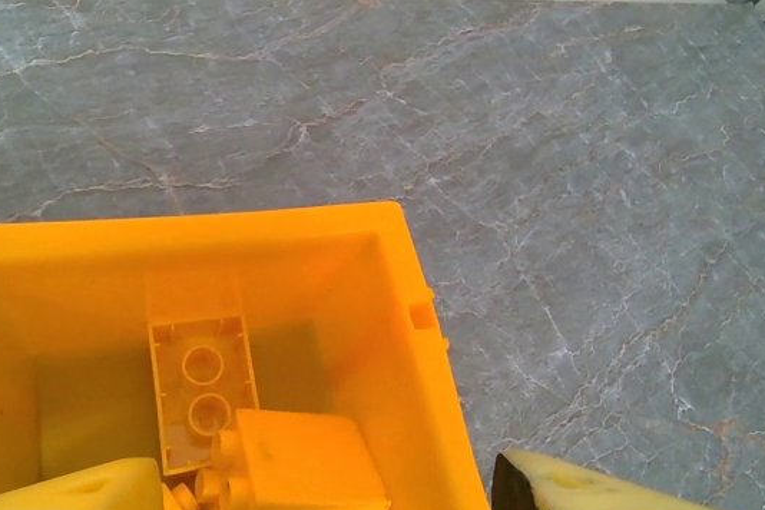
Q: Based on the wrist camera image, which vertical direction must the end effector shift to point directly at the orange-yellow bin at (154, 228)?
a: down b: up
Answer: b: up
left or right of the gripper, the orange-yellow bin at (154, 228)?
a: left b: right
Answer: a: left
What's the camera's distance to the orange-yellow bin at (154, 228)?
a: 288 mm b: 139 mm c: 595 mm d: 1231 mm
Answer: b: 139 mm
